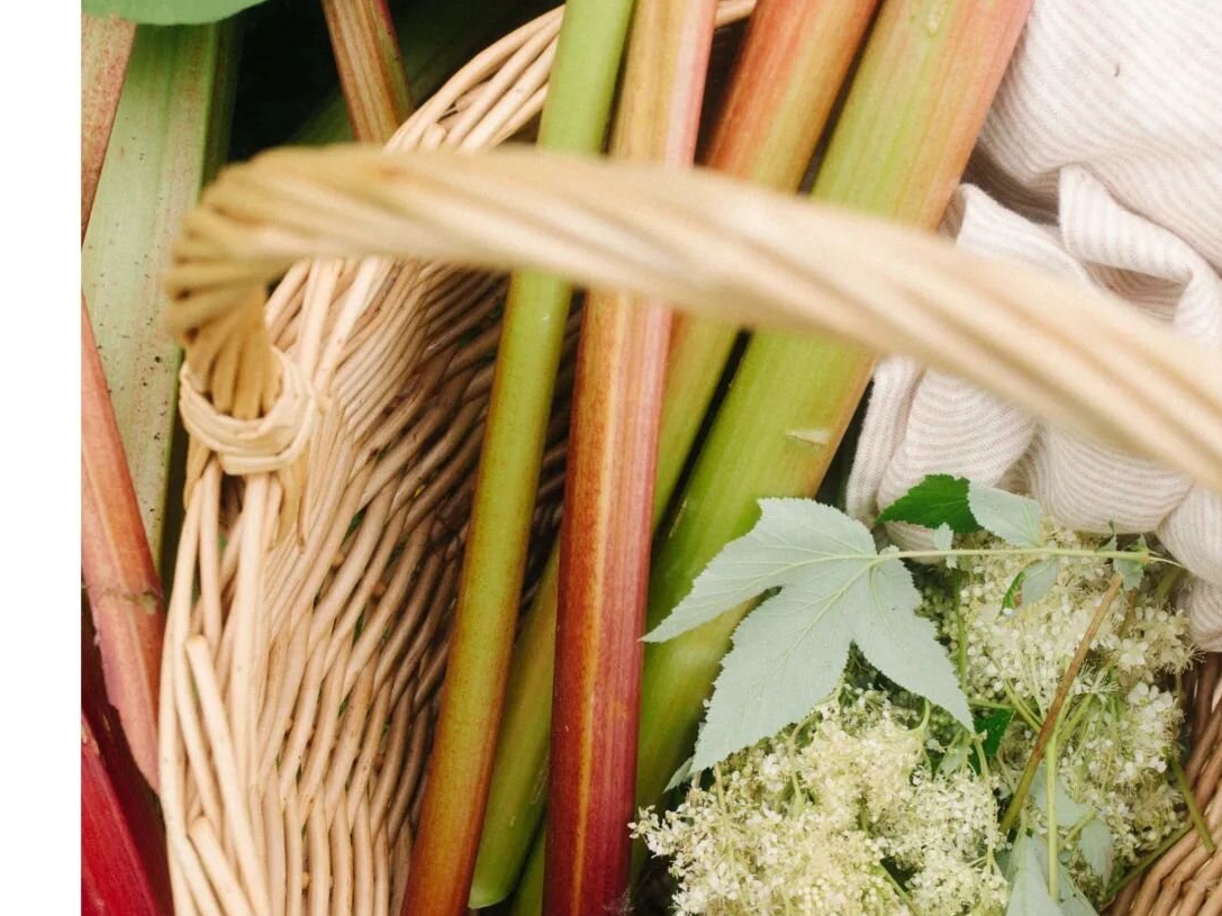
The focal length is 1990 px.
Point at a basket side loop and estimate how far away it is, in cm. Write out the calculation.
Pixel: (254, 429)
Endpoints: (188, 432), (317, 411)
Apparent size = sqrt((317 - 188)^2 + (432 - 411)^2) = 131 px
Actual size ≈ 3.4 cm
Depth = focal length * actual size / apparent size = 1990 * 3.4 / 131 = 51.6 cm
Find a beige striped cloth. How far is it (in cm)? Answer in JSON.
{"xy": [1157, 226], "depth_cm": 60.1}
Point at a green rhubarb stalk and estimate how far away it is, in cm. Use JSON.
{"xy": [513, 454], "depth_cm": 59.0}
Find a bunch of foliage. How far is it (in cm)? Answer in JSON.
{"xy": [896, 849], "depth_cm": 56.0}
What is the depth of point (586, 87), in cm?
56.3
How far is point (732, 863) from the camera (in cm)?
55.6
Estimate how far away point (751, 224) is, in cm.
37.1
